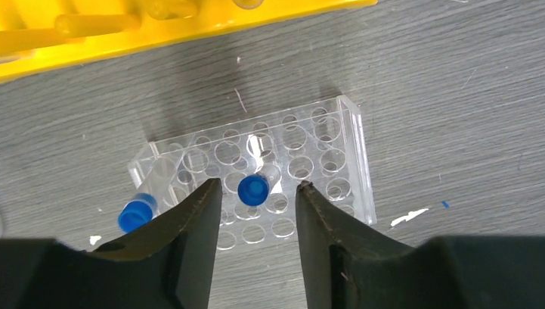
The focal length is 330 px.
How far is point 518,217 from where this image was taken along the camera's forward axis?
0.819ft

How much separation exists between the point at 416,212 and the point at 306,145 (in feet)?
0.327

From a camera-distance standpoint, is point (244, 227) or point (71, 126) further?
point (244, 227)

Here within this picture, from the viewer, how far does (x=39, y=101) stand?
0.652 ft

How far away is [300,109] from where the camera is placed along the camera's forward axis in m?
0.208

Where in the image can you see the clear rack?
[316, 155]

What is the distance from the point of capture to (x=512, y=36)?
7.78 inches

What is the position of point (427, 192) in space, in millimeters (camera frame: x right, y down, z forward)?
(111, 27, 238)

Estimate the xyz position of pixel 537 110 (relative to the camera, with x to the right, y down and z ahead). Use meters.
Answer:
(0.173, -0.029, 0.217)

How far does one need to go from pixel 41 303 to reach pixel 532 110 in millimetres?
271

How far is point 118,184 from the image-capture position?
224 millimetres

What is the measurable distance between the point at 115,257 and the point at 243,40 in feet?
0.509

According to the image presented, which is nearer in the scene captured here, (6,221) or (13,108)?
(13,108)

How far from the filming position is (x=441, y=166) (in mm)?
230

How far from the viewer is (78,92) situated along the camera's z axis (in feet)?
0.649

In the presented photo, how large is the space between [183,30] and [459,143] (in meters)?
0.192

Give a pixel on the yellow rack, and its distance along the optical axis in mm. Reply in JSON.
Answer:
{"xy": [173, 29], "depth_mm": 175}

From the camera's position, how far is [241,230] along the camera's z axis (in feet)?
0.793
